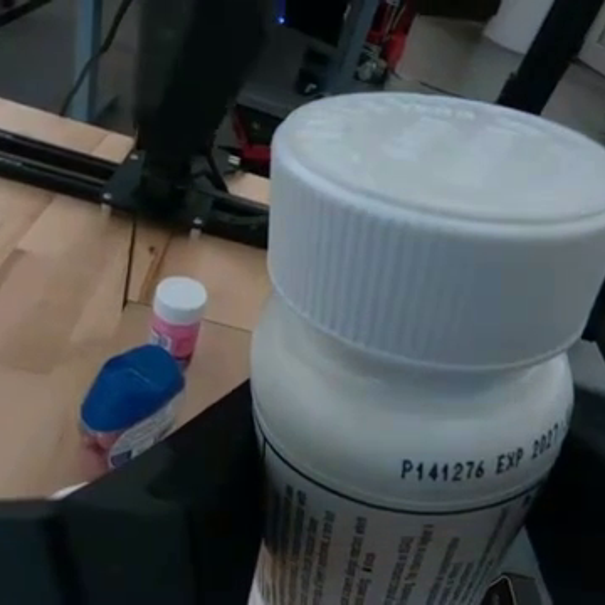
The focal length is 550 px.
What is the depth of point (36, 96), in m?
2.57
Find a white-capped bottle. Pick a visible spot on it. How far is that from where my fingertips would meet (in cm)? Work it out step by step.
Where the fingertips would meet: pixel (393, 403), depth ≈ 11.0 cm
White-capped bottle: pixel (452, 207), depth ≈ 5.5 cm
Ahead = object depth - fingertip depth = 5.5 - 11.0 = -5.5 cm
Right of the fingertips ≈ 0.1 cm
Down from the fingertips ≈ -2.9 cm
Distance = √(ahead² + right² + down²) = √((-5.5)² + 0.1² + (-2.9)²) = 6.2 cm
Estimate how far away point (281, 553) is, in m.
0.09
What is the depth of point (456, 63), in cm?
435.9
